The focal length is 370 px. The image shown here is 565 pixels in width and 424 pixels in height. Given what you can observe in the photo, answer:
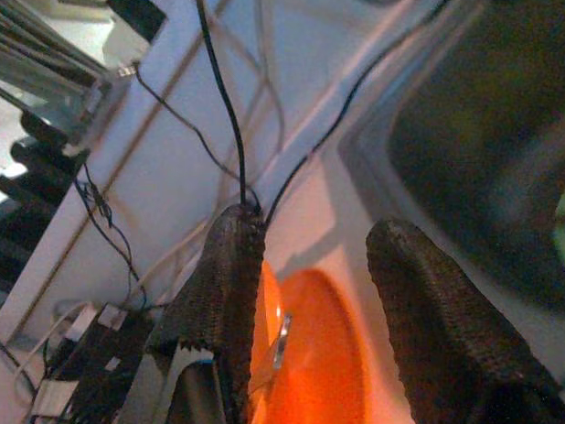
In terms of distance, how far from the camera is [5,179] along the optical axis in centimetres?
55.8

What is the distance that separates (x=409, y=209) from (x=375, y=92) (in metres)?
0.206

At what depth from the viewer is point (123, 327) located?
53.2 cm

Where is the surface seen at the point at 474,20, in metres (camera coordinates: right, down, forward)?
(0.179, -0.179, 0.339)

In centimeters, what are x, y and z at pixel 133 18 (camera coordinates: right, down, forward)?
(-18.1, -23.5, 44.8)

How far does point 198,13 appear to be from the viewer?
0.367 metres

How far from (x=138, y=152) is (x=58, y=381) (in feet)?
1.086

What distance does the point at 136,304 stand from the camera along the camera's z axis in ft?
1.903

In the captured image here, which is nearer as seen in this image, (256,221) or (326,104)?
(256,221)

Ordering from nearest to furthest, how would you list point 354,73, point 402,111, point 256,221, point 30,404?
point 256,221, point 402,111, point 354,73, point 30,404

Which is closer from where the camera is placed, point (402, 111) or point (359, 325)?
point (359, 325)

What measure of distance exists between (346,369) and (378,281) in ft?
0.406

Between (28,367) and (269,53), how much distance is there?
611mm

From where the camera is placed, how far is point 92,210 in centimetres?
50.2

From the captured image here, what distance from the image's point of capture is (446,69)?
0.351 meters

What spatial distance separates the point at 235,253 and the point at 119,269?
0.544 meters

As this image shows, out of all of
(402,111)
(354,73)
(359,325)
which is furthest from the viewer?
(354,73)

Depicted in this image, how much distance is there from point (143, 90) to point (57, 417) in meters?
0.437

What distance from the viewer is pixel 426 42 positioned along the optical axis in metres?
0.377

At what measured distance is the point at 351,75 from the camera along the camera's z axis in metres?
0.442

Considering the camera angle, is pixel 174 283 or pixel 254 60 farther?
pixel 174 283

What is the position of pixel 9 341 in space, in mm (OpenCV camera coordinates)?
(-456, 215, 613)

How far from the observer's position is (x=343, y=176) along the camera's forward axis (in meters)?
0.369
